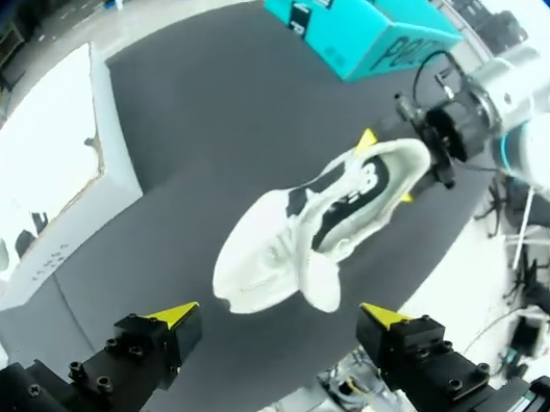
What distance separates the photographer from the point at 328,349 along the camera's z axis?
0.269 metres

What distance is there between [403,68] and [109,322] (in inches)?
29.04

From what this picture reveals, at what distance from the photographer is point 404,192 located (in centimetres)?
22.4

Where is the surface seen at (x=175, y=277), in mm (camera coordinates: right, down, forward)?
(-128, 89, 250)

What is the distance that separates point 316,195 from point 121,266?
0.267 m

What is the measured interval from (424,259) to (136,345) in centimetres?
41.7

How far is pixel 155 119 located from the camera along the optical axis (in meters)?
0.274

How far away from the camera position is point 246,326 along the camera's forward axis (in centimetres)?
25.6

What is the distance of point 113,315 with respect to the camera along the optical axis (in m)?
0.222

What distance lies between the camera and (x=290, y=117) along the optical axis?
0.308m

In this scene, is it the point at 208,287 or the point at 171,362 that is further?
the point at 208,287

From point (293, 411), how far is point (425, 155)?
1099mm

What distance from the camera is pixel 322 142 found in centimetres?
31.1

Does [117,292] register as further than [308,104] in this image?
No

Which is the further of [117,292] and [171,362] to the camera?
[117,292]

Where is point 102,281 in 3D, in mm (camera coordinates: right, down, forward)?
(-247, 100, 228)

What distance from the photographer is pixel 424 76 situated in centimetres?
40.2
